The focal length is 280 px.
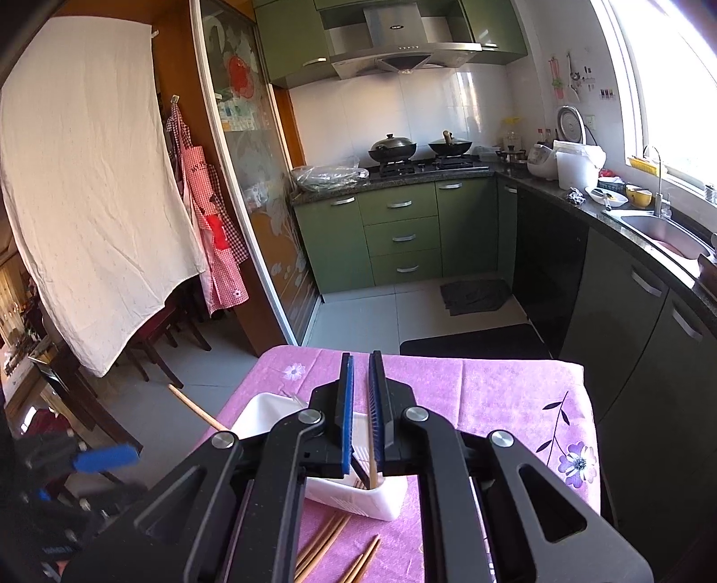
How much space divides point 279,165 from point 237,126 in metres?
0.490

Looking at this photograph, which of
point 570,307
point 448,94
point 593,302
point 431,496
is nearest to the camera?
point 431,496

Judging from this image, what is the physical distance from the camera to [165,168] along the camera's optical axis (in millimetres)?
911

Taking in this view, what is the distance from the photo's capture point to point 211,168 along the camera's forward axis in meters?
0.996

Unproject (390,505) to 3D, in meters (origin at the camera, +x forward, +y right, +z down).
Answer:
(0.183, 0.029, 0.178)

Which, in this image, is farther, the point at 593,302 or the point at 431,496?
the point at 593,302

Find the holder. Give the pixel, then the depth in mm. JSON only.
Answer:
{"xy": [381, 498], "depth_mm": 159}

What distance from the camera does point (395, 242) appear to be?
1.706 metres

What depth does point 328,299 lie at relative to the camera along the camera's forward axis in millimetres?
2016

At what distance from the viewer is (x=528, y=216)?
3.656 feet

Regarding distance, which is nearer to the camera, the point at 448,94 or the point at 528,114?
the point at 528,114

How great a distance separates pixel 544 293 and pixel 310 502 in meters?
1.288

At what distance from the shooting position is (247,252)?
1.171m

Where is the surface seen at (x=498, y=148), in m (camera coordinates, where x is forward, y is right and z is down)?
(1.636, 1.058, -1.090)

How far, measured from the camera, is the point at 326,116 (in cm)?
173.5

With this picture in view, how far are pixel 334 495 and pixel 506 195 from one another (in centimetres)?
158.5

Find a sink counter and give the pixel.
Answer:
(645, 233)

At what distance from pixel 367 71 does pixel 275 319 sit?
5.890 feet

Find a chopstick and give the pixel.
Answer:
[196, 411]

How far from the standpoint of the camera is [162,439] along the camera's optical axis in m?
1.145
